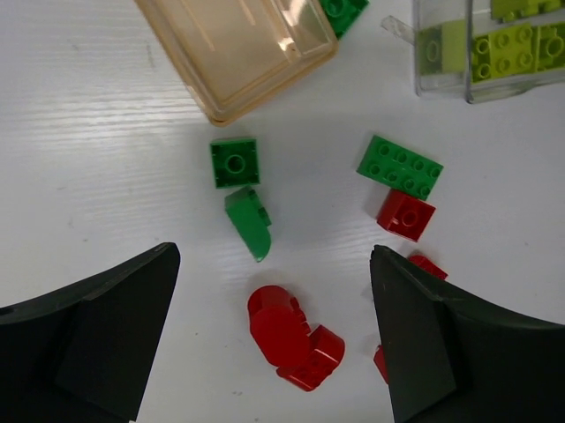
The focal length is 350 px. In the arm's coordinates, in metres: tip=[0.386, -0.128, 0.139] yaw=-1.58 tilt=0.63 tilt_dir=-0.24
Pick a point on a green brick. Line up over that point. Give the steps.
Green brick: at (391, 165)
Where the gripper would land: (252, 203)
Offset right in the image: about 0.110 m
Offset up in the image: about 0.022 m
Image right, in the arm's axes = (cos(yaw), sin(yaw)) = (cos(-1.58), sin(-1.58)) = (-0.009, -1.000)
Image up, in the arm's axes = (-sin(yaw), cos(yaw)) = (1.000, -0.009)
Move = offset right * image right + offset up * image up = 0.110 * (-0.009, -1.000) + 0.022 * (1.000, -0.009) = (0.021, -0.110) m
Target = tip + move = (0.386, -0.128) + (0.021, -0.110) = (0.407, -0.238) m
Length of the move = sqrt(0.021^2 + (-0.110)^2) = 0.112 m
Lined up to begin with (within 0.02 m)? 0.112 >= 0.02, so no
